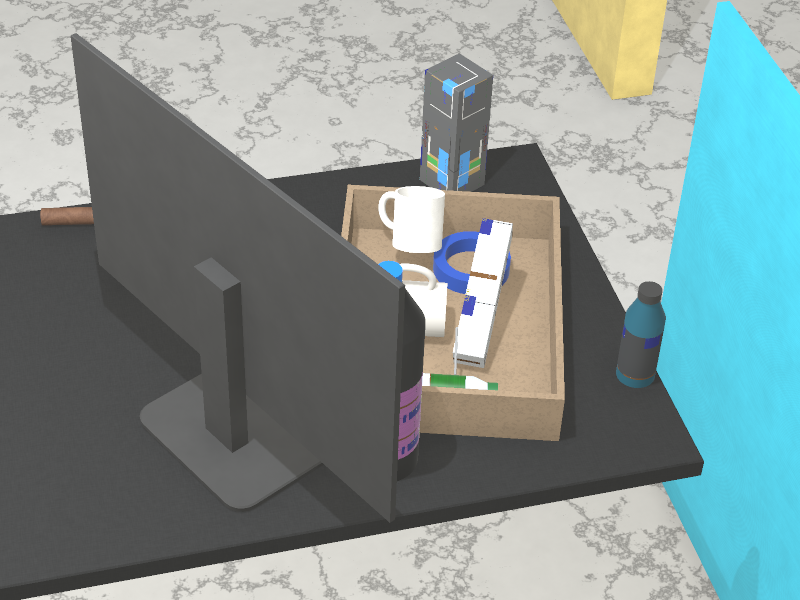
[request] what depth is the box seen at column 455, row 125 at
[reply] 2.32 m.
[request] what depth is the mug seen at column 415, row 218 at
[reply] 2.24 m.
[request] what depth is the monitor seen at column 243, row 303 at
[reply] 1.88 m.
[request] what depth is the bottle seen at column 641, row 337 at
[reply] 2.08 m.
